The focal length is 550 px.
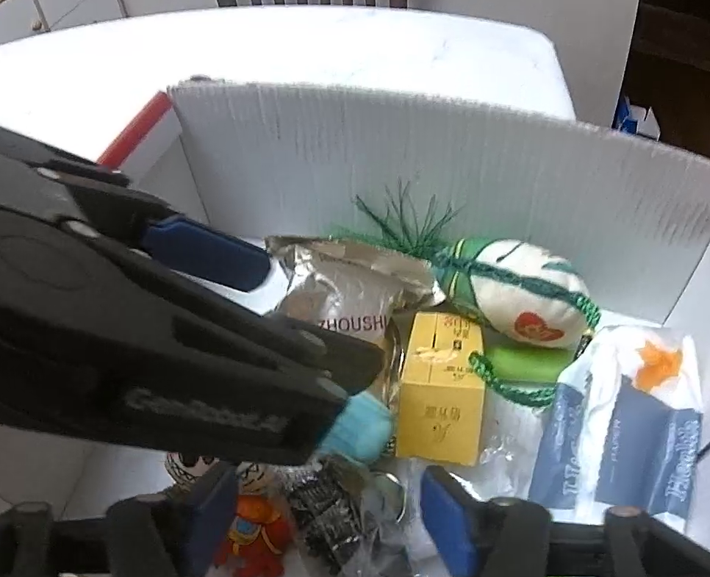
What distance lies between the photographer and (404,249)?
0.296 metres

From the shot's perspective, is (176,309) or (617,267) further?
(617,267)

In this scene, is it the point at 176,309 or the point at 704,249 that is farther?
the point at 704,249

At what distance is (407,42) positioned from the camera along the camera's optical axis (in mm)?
484

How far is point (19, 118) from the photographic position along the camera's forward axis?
490 millimetres

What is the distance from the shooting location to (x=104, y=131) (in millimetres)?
438

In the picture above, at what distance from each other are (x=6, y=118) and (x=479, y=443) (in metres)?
0.582

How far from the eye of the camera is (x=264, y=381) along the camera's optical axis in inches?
4.08

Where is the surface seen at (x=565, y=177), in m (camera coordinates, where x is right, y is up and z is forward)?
(0.093, 0.051, 0.229)

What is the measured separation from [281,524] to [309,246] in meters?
0.126

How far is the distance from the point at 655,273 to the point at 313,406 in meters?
0.210

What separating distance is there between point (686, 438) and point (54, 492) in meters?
0.278

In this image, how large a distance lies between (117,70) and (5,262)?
53.3 cm

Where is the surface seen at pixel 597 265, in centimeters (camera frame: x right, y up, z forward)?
(12.2, 1.4, 25.7)

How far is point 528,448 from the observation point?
0.198m

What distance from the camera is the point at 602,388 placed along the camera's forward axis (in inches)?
7.13

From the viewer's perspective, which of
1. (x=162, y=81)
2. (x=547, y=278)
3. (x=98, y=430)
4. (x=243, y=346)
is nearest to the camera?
(x=98, y=430)

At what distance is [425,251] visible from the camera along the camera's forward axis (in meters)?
0.293

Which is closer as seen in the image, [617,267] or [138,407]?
[138,407]

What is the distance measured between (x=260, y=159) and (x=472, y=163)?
0.355 ft

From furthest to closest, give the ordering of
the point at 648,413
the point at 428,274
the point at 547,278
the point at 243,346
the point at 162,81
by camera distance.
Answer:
the point at 162,81 > the point at 428,274 > the point at 547,278 > the point at 648,413 > the point at 243,346

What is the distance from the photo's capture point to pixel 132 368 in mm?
83

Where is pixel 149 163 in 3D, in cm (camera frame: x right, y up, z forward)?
(-10.0, 6.3, 25.2)
